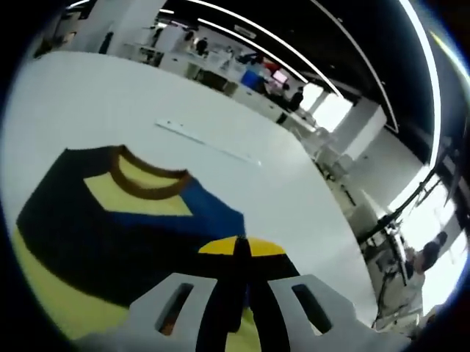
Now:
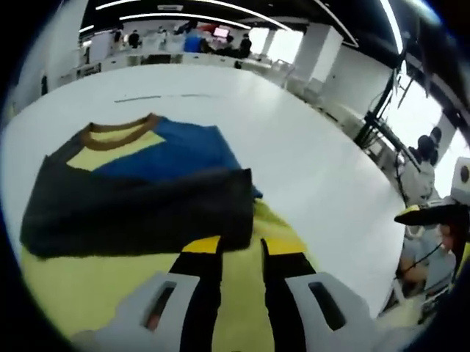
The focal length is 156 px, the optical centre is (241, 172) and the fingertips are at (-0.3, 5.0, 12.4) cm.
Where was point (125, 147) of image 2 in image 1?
[150, 202]
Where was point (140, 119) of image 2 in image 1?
[174, 172]
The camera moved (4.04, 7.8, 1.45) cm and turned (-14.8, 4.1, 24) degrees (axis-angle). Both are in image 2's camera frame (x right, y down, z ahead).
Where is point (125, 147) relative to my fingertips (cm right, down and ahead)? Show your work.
Match in image 1: (150, 202)
Lens distortion: too large to triangulate
Depth by eye ≈ 16.9 cm
Right of the camera ≈ -15.8 cm
Down from the camera ≈ -3.5 cm
From the fingertips = (right, down, depth) − fingertips = (-15.8, -3.5, 16.9) − (-0.3, 5.0, 12.4) = (-15.5, -8.5, 4.5) cm
If I closed now, would that point be between the fingertips? no
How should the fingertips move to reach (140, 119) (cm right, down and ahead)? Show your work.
Match in image 1: (174, 172)
Lens distortion: too large to triangulate
Depth by eye ≈ 21.3 cm
Right of the camera ≈ -17.0 cm
Down from the camera ≈ -8.9 cm
From the fingertips = (right, down, depth) − fingertips = (-17.0, -8.9, 21.3) − (-0.3, 5.0, 12.4) = (-16.7, -13.9, 8.9) cm
If I closed now, would that point be between the fingertips? no
